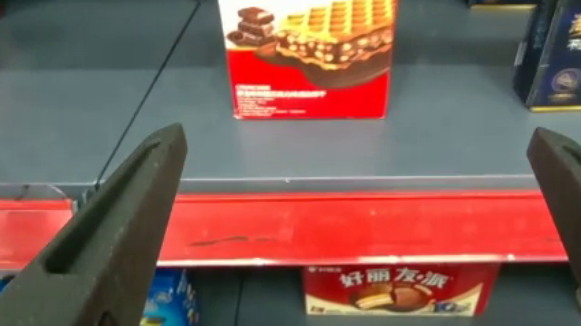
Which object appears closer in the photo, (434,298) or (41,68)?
(41,68)

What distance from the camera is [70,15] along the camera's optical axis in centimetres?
45.5

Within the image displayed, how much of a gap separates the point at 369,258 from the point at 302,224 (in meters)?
0.04

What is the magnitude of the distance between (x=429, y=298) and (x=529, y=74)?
391mm

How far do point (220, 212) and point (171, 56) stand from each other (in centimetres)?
17.7

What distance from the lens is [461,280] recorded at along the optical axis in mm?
555

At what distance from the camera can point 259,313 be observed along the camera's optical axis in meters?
0.62

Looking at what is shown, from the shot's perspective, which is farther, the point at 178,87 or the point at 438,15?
the point at 438,15

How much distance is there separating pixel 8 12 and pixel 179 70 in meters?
0.25

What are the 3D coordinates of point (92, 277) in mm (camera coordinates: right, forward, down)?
(-33, 78, 19)

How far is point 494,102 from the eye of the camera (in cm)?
28.7

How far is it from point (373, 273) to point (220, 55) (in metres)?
0.34

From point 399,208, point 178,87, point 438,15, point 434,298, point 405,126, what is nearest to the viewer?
point 399,208

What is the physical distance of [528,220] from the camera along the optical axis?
0.23 metres

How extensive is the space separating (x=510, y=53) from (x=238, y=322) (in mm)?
478

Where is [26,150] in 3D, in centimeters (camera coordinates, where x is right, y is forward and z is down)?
(-15.5, 27.7, -0.8)

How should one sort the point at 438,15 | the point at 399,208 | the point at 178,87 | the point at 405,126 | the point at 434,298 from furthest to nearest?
the point at 434,298 > the point at 438,15 > the point at 178,87 > the point at 405,126 > the point at 399,208

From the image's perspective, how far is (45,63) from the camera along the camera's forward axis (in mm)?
368

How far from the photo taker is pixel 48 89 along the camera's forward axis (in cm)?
33.3

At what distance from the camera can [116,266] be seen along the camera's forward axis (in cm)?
8.5

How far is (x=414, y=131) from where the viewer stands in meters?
0.27

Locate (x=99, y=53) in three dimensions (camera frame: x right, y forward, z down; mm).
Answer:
(-156, 377, -90)

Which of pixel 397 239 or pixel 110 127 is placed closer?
pixel 397 239
